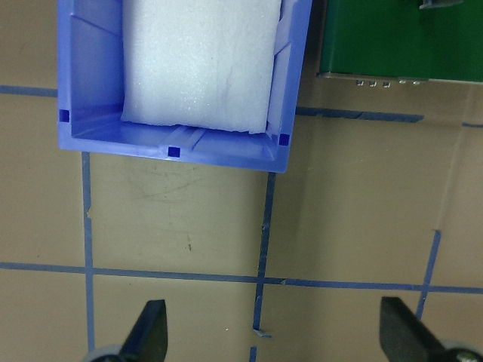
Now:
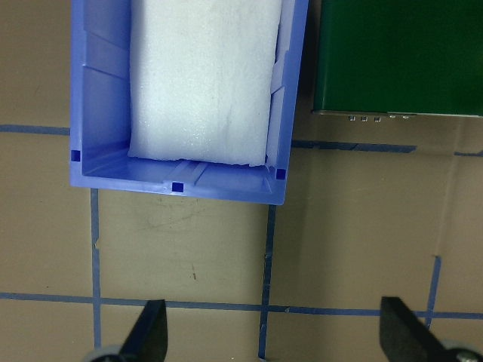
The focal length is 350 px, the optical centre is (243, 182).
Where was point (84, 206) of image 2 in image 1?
[75, 173]
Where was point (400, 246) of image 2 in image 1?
[401, 220]
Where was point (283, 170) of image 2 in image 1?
[286, 136]
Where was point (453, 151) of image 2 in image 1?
[461, 122]
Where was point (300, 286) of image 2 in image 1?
[298, 259]
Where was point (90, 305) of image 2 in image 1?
[83, 275]
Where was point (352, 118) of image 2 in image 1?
[360, 83]
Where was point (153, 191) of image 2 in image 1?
[148, 155]
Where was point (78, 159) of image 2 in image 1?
[66, 119]
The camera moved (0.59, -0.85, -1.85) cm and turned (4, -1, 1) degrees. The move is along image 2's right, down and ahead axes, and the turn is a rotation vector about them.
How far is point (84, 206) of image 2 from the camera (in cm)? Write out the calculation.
Match in image 1: (75, 173)
Lens distortion: small
Without the rotation = (75, 173) rotated by (-4, 1, -1) degrees = (82, 200)
Disparity in y = 200 - 206 = -6 px, too small to triangulate
Depth by eye: about 47.0 cm
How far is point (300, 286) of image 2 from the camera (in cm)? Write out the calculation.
Match in image 1: (298, 259)
Lens distortion: small
Without the rotation = (298, 259) rotated by (-4, 1, -1) degrees = (307, 284)
Disparity in x = 307 - 300 = 7 px, too small to triangulate
Depth by eye: about 49.7 cm
